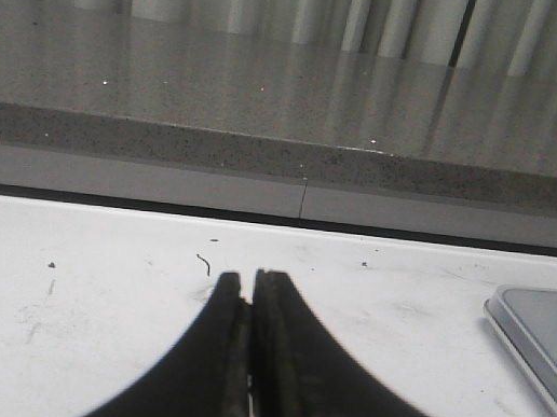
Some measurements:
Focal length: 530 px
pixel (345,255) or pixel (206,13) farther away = pixel (206,13)
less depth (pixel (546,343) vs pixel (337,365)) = pixel (337,365)
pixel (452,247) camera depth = 22.8in
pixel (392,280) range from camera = 19.6in
